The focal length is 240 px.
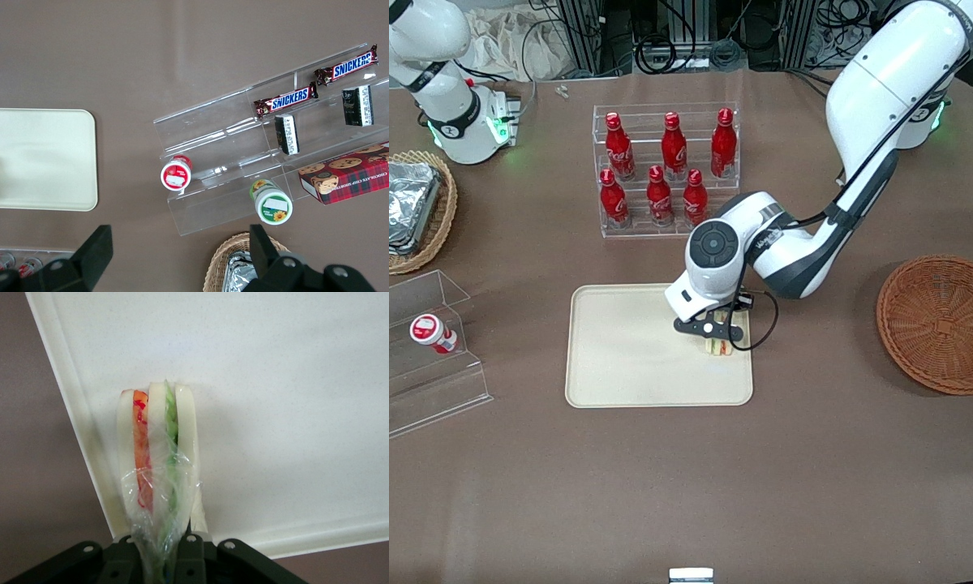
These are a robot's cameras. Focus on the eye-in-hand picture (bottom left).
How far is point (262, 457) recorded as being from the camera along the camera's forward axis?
0.621 feet

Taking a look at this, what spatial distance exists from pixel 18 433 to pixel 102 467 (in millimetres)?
72

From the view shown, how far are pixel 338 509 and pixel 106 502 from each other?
19.9 cm

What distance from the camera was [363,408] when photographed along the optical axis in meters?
0.179

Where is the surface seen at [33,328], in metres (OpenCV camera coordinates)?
(-0.117, -0.081, 0.168)

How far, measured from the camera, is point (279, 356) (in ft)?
0.557

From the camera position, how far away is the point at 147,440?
0.449ft

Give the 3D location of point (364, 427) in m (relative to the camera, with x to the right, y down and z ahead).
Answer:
(0.131, -0.011, 0.182)

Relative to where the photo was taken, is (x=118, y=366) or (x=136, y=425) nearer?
(x=136, y=425)

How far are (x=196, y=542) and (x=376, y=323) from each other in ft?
0.619

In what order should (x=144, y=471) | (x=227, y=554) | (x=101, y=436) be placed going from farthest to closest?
(x=101, y=436)
(x=144, y=471)
(x=227, y=554)

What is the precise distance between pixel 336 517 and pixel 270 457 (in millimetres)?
82

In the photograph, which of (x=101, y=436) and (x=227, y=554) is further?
(x=101, y=436)

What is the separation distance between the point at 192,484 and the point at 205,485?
6.7 centimetres

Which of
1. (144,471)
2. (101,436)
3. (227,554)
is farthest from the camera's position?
(101,436)

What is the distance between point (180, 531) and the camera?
0.382 ft

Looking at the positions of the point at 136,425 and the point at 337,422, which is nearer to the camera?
the point at 136,425

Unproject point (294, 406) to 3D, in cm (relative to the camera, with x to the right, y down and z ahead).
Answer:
(7.4, -2.6, 17.9)

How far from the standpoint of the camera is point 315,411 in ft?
0.590

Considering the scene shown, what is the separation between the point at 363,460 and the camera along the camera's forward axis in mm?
189

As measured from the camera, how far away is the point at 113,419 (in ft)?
0.599

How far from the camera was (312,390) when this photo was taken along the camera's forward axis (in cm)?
17.6

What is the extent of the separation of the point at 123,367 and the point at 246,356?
9.0 centimetres
